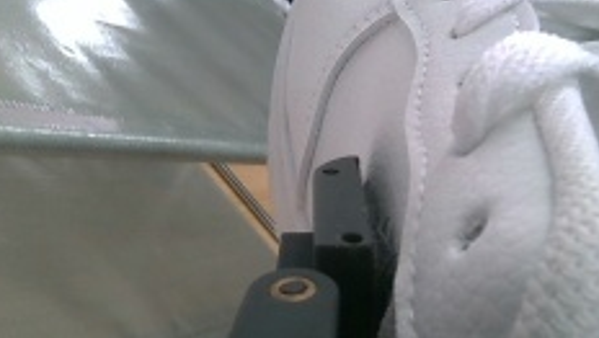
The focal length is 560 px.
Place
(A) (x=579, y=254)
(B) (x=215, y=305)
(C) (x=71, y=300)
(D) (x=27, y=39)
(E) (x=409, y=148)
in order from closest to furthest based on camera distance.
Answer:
(A) (x=579, y=254), (E) (x=409, y=148), (D) (x=27, y=39), (C) (x=71, y=300), (B) (x=215, y=305)

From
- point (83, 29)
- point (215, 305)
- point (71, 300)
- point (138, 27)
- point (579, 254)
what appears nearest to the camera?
point (579, 254)

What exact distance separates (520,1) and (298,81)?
0.07 m

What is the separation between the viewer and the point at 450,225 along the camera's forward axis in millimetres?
72

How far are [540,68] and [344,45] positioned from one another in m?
0.06

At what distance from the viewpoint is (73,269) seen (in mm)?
414

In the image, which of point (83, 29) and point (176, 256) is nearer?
point (83, 29)

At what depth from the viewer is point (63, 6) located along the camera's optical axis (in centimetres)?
29.2

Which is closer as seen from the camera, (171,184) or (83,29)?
(83,29)

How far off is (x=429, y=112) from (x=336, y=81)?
0.05 m

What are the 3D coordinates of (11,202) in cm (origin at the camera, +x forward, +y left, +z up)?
(43.7, 21.4, -2.6)

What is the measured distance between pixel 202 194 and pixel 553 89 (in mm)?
538

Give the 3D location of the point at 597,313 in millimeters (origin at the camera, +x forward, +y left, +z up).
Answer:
(57, -32, -15)

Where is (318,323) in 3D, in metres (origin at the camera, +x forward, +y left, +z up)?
(0.069, -0.002, -0.019)

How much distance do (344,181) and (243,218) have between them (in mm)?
510

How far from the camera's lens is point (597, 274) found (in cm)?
5.7

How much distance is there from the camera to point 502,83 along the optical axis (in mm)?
75

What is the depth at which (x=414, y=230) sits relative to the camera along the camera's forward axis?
7.8cm

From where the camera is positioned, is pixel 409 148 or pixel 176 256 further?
pixel 176 256

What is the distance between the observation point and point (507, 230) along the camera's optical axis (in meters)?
0.06

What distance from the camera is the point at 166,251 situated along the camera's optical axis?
489 mm

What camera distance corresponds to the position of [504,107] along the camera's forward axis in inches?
2.94

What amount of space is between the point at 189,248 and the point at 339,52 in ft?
1.32
